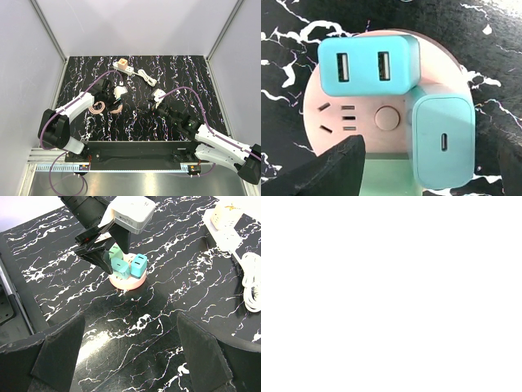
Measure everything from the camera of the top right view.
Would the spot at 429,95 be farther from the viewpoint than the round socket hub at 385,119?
no

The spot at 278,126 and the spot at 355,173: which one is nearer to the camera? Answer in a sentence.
I'd say the spot at 355,173.

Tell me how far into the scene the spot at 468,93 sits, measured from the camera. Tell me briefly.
Roughly 18.7 centimetres from the viewpoint.

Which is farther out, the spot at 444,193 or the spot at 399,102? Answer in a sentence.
The spot at 444,193 is the more distant one.

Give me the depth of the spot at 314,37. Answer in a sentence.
It's 22.6 centimetres away.

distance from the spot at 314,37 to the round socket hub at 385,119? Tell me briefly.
Approximately 7.5 centimetres.

